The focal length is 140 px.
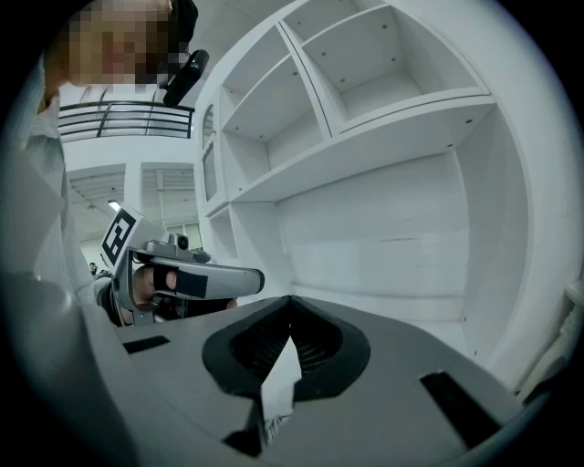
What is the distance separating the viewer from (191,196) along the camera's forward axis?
8.829 ft

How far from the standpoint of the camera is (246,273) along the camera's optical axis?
4.17 inches

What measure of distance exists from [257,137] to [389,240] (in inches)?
27.00

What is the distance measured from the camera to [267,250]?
57.8 centimetres

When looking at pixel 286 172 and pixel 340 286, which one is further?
pixel 340 286

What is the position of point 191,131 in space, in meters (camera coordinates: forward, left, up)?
(1.750, 1.746, 1.717)

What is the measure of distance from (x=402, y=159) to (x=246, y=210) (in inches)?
21.37

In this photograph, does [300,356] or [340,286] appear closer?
[300,356]

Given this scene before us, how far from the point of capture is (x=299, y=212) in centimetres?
57.5

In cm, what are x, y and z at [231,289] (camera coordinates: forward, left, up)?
(9.9, 4.8, -4.6)

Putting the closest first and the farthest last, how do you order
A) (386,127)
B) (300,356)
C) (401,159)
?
(300,356), (386,127), (401,159)

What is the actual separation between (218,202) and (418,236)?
2.259 ft

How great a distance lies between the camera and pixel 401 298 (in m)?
0.35

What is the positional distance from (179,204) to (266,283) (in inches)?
124.59

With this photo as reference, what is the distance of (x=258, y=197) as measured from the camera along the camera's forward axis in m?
0.49

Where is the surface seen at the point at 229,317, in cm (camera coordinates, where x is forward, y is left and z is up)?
(7.1, 3.8, -5.3)

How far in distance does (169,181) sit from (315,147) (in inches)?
118.33

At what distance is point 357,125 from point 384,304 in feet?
1.69

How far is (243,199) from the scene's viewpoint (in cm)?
47.0

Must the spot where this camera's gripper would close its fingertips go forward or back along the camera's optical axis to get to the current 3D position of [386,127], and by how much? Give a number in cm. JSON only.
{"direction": "forward", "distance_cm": 4.8}

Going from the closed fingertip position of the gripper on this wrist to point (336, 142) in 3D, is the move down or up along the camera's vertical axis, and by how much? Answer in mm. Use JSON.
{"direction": "up", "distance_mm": 202}

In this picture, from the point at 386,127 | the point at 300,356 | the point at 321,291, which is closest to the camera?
the point at 300,356

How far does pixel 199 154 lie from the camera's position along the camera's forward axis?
0.62 metres

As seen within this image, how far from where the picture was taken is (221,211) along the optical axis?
52.8cm

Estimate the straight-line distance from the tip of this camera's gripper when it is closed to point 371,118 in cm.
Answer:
26.4

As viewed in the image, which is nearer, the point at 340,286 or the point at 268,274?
the point at 340,286

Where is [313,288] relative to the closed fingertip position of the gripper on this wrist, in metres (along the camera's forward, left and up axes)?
(0.472, -0.100, -0.202)
